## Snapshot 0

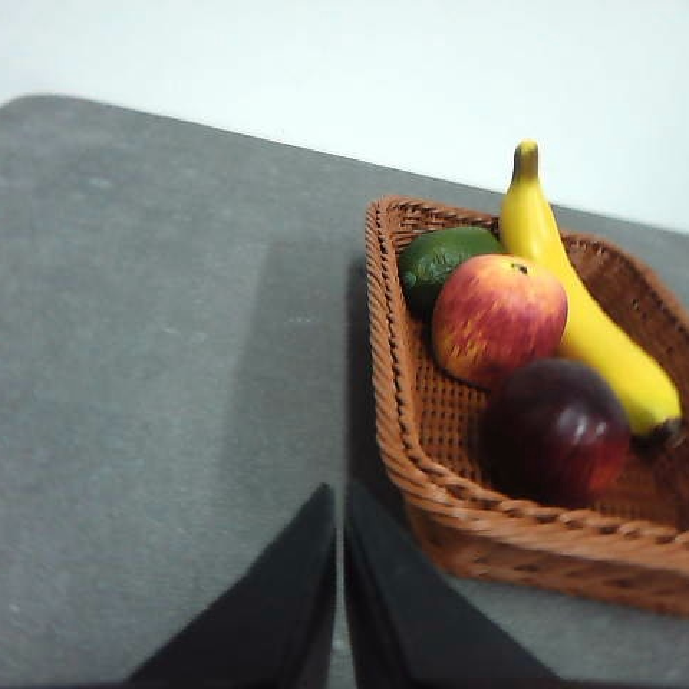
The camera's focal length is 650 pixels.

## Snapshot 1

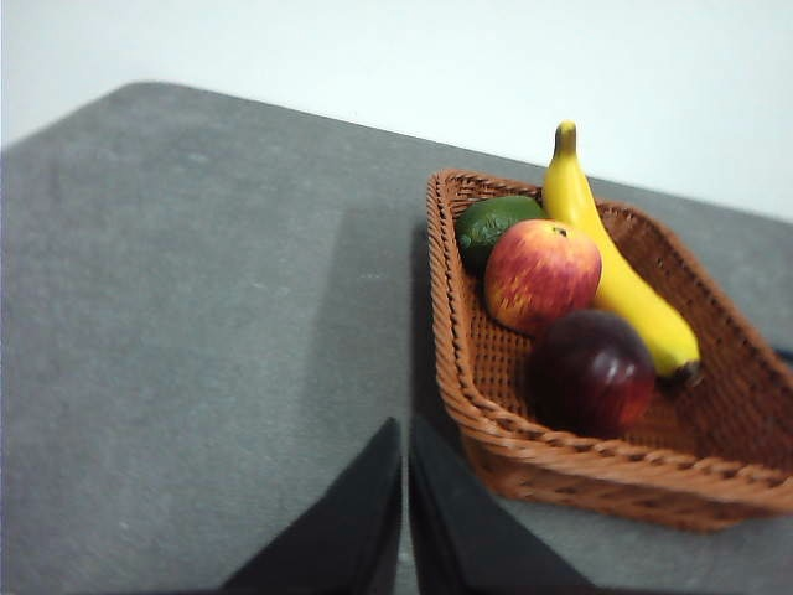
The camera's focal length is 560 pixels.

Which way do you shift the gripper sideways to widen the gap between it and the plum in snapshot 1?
left
